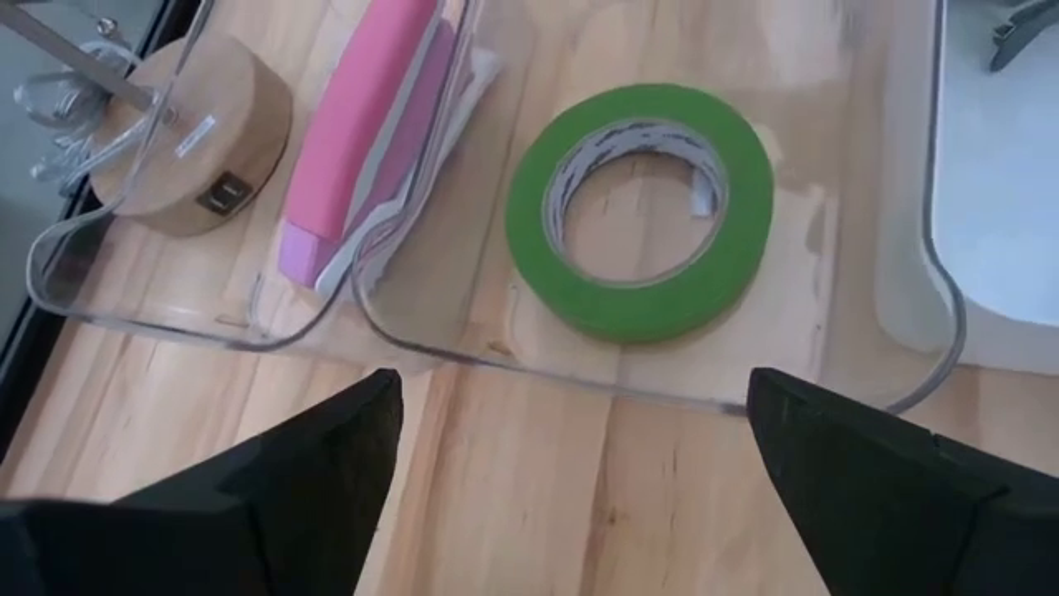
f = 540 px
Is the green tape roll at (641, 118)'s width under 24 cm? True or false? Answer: true
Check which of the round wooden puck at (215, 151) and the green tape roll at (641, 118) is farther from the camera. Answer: the round wooden puck
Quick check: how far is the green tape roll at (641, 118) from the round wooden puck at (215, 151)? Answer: 26.4 cm
